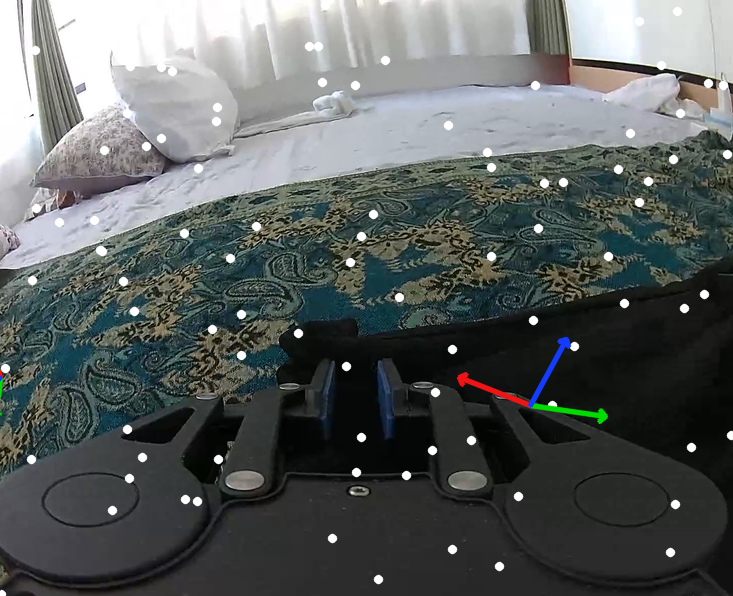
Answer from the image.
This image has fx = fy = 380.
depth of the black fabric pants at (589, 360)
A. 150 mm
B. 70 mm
A
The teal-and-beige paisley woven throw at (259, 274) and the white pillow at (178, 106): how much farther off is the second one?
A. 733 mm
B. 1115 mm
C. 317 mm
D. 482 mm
D
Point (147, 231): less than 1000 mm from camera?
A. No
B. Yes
B
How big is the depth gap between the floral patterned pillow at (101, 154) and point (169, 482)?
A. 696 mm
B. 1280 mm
A
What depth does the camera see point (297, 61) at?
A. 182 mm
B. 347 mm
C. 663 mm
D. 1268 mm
D
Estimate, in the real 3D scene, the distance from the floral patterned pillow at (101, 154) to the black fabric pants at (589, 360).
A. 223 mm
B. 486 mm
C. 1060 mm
C
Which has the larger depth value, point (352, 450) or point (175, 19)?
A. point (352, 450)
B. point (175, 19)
B
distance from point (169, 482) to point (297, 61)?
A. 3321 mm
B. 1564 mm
B
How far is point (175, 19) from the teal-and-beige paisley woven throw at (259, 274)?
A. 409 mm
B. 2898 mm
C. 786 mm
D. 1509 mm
D
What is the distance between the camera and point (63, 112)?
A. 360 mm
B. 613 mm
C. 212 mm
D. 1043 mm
D
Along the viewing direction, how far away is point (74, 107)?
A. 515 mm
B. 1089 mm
B
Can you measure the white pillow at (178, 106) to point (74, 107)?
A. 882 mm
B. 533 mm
A
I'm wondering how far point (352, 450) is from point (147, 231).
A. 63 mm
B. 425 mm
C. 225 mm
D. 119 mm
B
